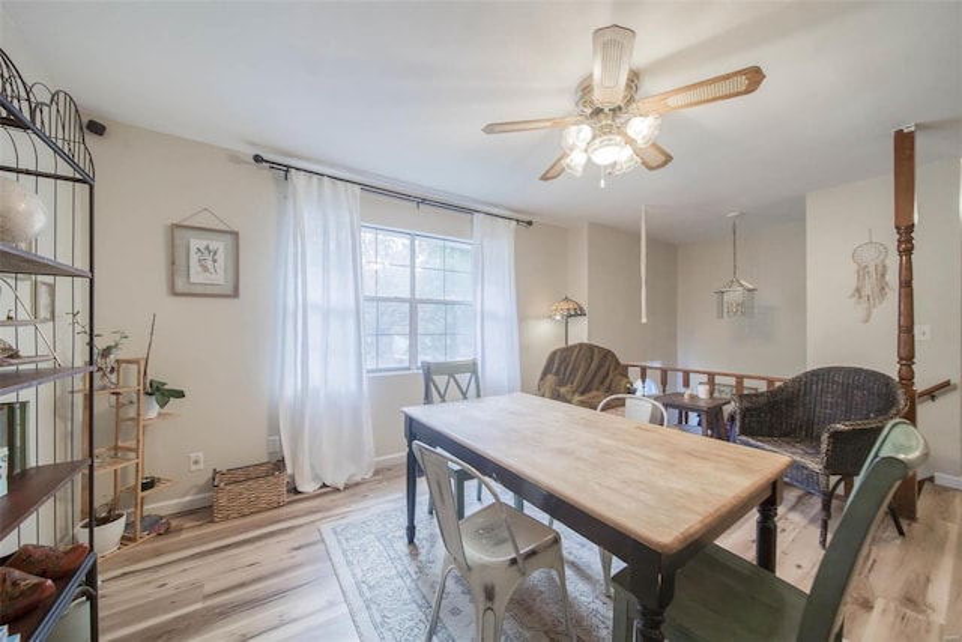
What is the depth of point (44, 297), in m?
1.700
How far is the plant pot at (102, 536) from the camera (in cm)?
189.8
